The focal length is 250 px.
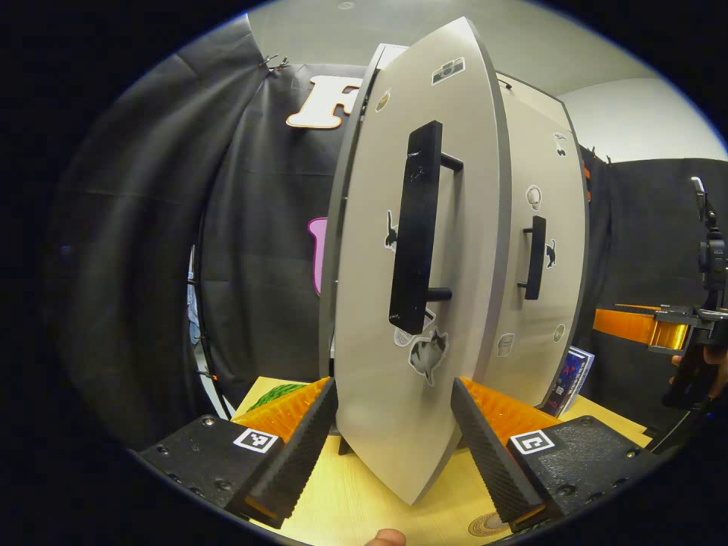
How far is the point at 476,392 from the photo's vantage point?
11.0cm

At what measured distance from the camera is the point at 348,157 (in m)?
0.289

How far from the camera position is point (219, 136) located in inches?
19.02

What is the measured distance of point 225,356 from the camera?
593 mm

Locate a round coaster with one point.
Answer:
(487, 523)

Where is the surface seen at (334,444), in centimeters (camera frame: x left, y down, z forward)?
(8.4, 42.9, 41.3)

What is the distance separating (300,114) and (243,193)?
0.292 m

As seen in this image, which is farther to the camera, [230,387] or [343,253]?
[230,387]

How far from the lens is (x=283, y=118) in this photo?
53.1 centimetres

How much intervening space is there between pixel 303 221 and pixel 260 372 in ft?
1.666

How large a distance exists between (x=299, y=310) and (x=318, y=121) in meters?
0.578

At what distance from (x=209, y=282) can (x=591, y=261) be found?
4.372ft

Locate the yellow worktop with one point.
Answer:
(362, 493)

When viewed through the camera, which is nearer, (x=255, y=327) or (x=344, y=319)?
(x=344, y=319)

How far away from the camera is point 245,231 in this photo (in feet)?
1.860

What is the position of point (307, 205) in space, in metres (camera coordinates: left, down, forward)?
(0.145, -0.191, 0.577)

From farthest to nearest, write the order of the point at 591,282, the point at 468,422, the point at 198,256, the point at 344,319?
1. the point at 591,282
2. the point at 198,256
3. the point at 344,319
4. the point at 468,422

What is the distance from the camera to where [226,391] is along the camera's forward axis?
0.597 m

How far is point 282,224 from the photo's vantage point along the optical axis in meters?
0.578
